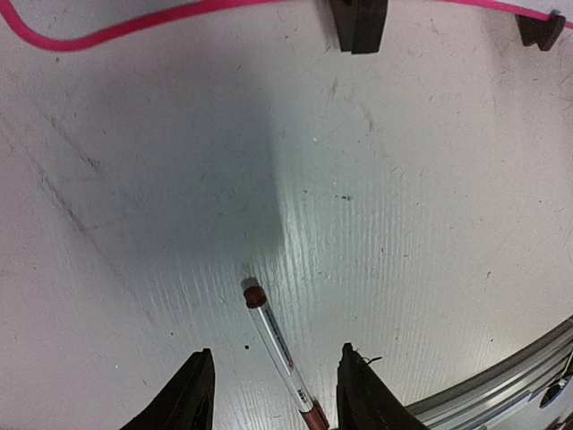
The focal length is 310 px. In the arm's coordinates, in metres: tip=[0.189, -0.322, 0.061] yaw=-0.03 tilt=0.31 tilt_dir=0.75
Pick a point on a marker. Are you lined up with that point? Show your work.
Marker: pixel (269, 332)
Where the gripper would land: (252, 284)
Gap right in the image ≈ 0.009 m
Gap up in the image ≈ -0.032 m
Image right, in the arm's axes = (cos(yaw), sin(yaw)) = (cos(-0.03), sin(-0.03)) = (1.000, -0.030)
Image up, in the arm's axes = (-sin(yaw), cos(yaw)) = (0.030, 1.000)
Move = gap right × image right + gap up × image up = 0.009 × (1.000, -0.030) + (-0.032) × (0.030, 1.000) = (0.008, -0.032) m
New position = tip + move = (0.189, -0.322) + (0.008, -0.032) = (0.197, -0.354) m
Length of the move = √(0.008² + (-0.032)²) = 0.033 m
Lined up (within 0.02 m)? 0.033 ≥ 0.02, so no
